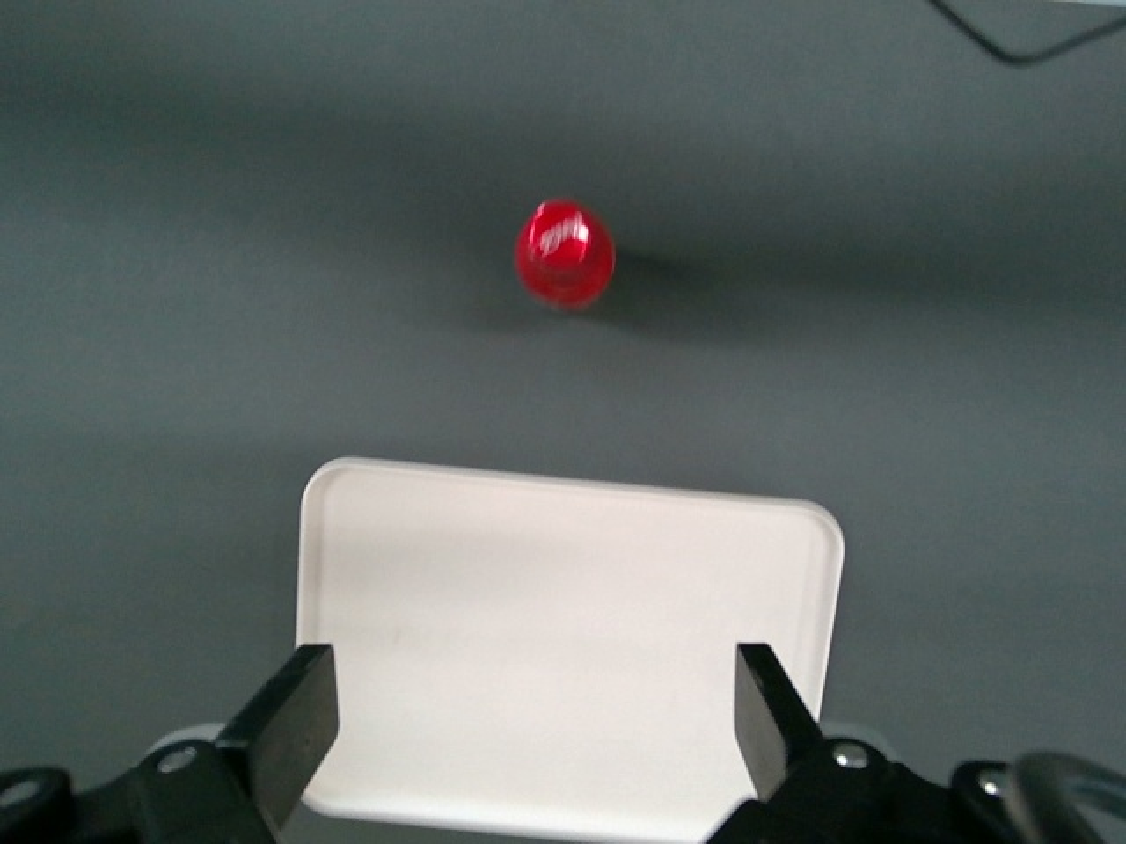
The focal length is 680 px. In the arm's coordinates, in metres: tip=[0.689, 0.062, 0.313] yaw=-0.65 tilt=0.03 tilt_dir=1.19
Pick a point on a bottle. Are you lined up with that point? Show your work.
Bottle: at (565, 257)
Going straight down, the gripper lands at: (562, 452)
Error right in the picture ≈ 0.007 m
Error up in the picture ≈ 0.115 m
Picture right, in the arm's axes = (cos(yaw), sin(yaw)) = (cos(-0.65), sin(-0.65)) = (0.796, -0.605)
Picture up, in the arm's axes = (-sin(yaw), cos(yaw)) = (0.605, 0.796)
Move = error right · picture right + error up · picture up = 0.007 · (0.796, -0.605) + 0.115 · (0.605, 0.796) = (0.075, 0.087) m
Goal = tip + move = (0.689, 0.062) + (0.075, 0.087) = (0.764, 0.149) m
Distance to move = √(0.075² + 0.087²) = 0.115 m
Lined up (within 0.02 m)? 0.115 ≥ 0.02, so no
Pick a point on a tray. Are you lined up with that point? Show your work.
Tray: at (563, 616)
Going straight down, the gripper lands at: (562, 452)
Error right in the picture ≈ -0.003 m
Error up in the picture ≈ -0.119 m
Picture right, in the arm's axes = (cos(yaw), sin(yaw)) = (cos(-0.65), sin(-0.65)) = (0.796, -0.605)
Picture up, in the arm's axes = (-sin(yaw), cos(yaw)) = (0.605, 0.796)
Move = error right · picture right + error up · picture up = -0.003 · (0.796, -0.605) + (-0.119) · (0.605, 0.796) = (-0.074, -0.093) m
Goal = tip + move = (0.689, 0.062) + (-0.074, -0.093) = (0.615, -0.031) m
Distance to move = √((-0.074)² + (-0.093)²) = 0.119 m
Lined up (within 0.02 m)? 0.119 ≥ 0.02, so no
